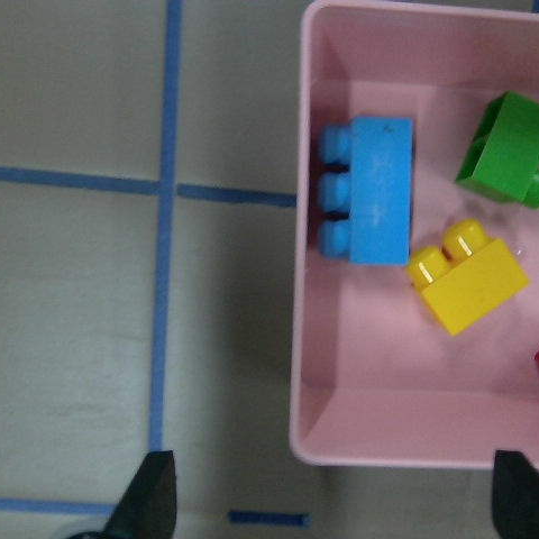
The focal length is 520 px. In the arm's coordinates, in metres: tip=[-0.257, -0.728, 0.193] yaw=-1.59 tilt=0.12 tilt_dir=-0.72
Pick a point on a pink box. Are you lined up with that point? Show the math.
Pink box: pixel (390, 392)
Going straight down, the gripper lands at: (306, 379)
Error right in the image ≈ 0.067 m
Error up in the image ≈ -0.033 m
Image right, in the arm's axes = (cos(yaw), sin(yaw)) = (cos(-1.59), sin(-1.59)) = (-0.019, -1.000)
Image up, in the arm's axes = (-sin(yaw), cos(yaw)) = (1.000, -0.019)
Move = error right · image right + error up · image up = 0.067 · (-0.019, -1.000) + (-0.033) · (1.000, -0.019) = (-0.034, -0.066) m
Target = tip + move = (-0.257, -0.728) + (-0.034, -0.066) = (-0.291, -0.794) m
Distance to move = √((-0.034)² + (-0.066)²) = 0.074 m
Lined up (within 0.02 m)? 0.074 ≥ 0.02, so no
